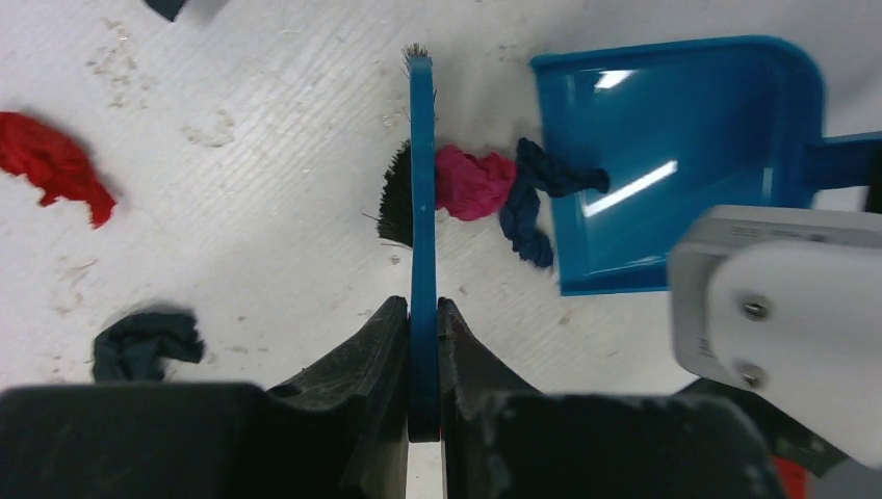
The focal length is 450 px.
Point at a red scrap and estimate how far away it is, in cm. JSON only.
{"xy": [41, 155], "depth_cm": 20.0}
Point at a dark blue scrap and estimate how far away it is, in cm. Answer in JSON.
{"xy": [546, 176], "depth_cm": 22.8}
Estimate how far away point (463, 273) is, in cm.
25.6
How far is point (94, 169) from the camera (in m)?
0.220
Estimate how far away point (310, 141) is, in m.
0.223
